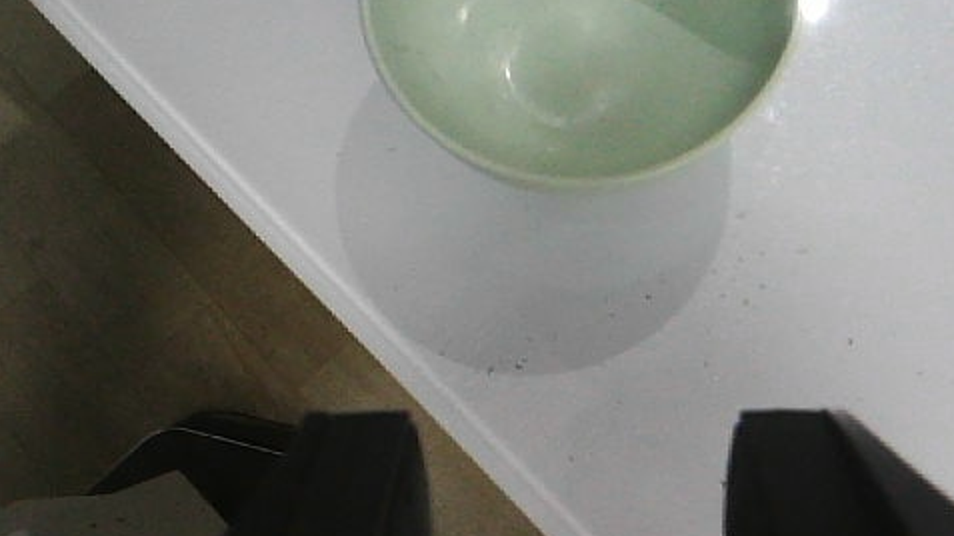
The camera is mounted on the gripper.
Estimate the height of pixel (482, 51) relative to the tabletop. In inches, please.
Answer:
0.8 in
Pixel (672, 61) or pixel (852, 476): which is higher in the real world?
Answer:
Pixel (852, 476)
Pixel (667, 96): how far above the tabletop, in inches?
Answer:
0.8 in
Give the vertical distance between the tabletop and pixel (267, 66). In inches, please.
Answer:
0.0 in
